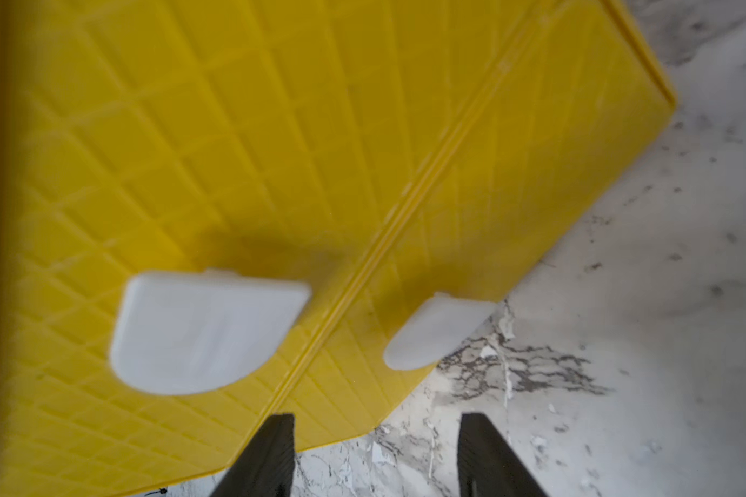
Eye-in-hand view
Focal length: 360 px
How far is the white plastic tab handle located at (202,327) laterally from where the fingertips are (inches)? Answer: I'd say 1.3 in to the left.
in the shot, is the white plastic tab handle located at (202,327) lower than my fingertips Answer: No.
